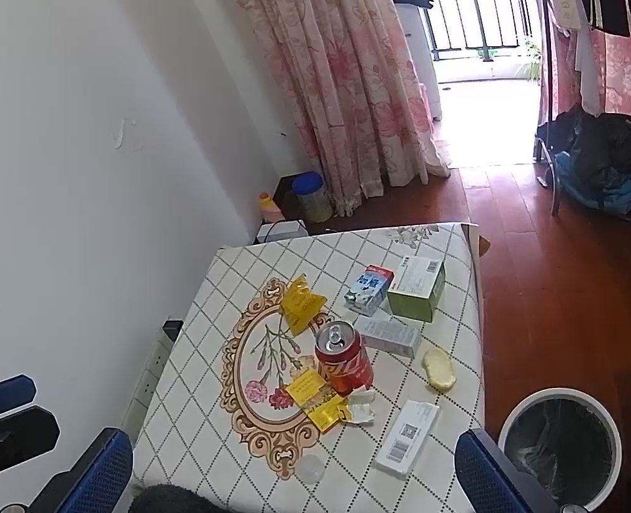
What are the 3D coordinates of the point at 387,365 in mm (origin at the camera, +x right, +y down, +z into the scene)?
(107, 158, 546)

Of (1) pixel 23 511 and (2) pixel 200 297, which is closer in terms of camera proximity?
(1) pixel 23 511

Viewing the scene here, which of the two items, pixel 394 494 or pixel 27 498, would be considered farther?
pixel 27 498

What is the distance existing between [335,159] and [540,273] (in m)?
0.826

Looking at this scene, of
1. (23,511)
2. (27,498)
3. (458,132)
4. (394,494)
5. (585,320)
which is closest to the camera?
(23,511)

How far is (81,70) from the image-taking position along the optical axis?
29.64 inches

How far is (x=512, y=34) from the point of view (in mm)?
2199

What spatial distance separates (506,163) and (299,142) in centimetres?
93.5

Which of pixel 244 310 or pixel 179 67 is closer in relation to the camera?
pixel 244 310

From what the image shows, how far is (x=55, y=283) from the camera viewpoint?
2.183ft

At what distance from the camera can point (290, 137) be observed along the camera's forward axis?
5.554 feet

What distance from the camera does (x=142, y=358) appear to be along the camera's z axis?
0.876 metres

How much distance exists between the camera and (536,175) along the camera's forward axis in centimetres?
143.3

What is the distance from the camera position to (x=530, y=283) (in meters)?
1.070

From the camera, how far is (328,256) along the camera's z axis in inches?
30.11

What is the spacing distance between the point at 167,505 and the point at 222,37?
157.6 cm

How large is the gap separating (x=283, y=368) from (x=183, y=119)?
918 mm

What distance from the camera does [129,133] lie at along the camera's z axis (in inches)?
36.15

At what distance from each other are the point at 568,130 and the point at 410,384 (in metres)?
1.257

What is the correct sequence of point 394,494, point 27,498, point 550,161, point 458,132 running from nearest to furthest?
1. point 394,494
2. point 27,498
3. point 550,161
4. point 458,132

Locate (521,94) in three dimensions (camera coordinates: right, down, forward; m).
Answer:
(1.311, -1.092, 2.082)

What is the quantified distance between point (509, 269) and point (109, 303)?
1151mm

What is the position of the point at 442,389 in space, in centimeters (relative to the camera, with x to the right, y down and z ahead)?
(17.6, 17.7, 48.8)
